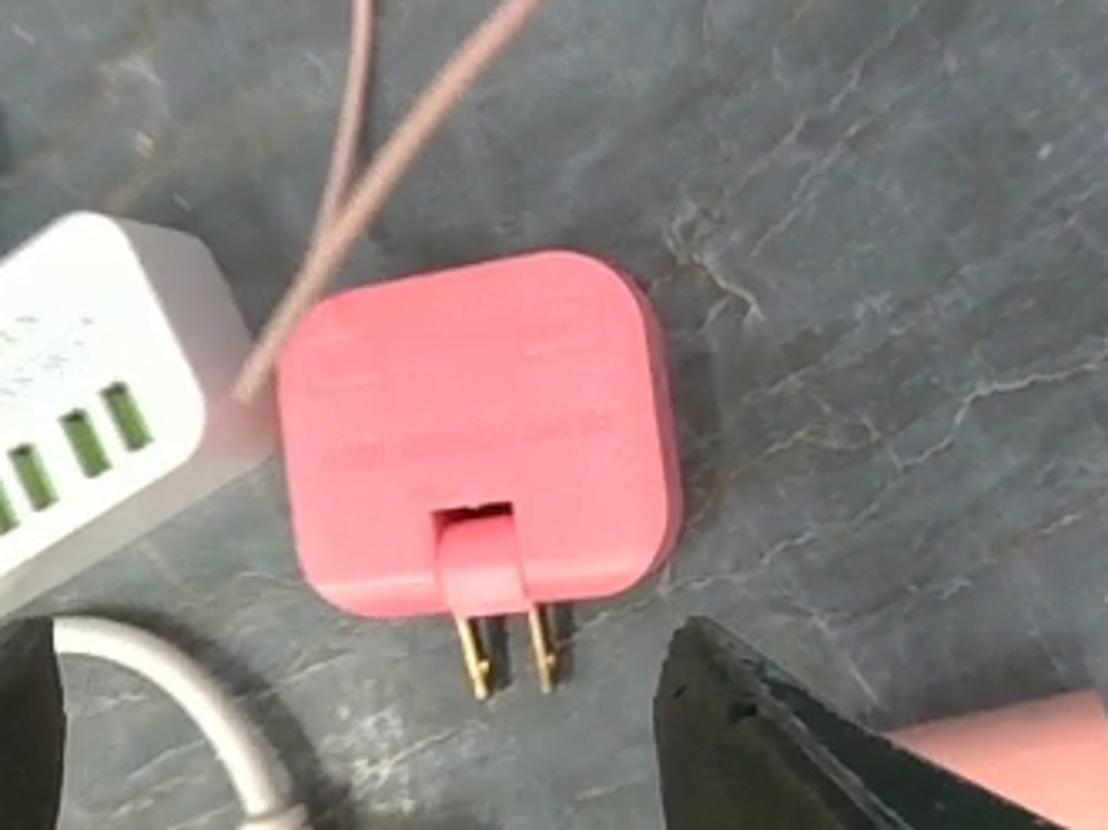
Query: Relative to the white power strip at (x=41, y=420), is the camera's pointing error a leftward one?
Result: no
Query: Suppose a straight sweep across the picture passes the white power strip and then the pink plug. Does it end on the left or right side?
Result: right
